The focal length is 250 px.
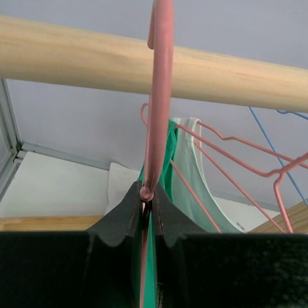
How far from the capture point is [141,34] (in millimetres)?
457

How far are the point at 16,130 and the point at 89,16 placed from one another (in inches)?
16.11

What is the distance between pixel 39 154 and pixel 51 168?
0.199 feet

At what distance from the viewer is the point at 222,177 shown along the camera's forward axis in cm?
74.8

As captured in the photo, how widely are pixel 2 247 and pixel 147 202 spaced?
0.087m

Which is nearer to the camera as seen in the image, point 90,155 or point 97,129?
point 97,129

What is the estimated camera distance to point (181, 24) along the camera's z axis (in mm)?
438

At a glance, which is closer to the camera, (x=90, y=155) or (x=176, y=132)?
(x=176, y=132)

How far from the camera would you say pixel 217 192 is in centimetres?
80.0

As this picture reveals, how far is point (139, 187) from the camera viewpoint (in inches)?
5.09

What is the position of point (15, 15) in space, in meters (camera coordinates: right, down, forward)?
(-0.248, -0.247, 0.444)

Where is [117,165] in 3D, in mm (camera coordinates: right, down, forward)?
(-111, 36, 758)

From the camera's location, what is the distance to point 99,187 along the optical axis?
70.7cm

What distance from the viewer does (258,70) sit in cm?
14.8

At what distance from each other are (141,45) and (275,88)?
0.281 feet

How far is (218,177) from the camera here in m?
0.751

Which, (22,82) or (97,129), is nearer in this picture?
(22,82)
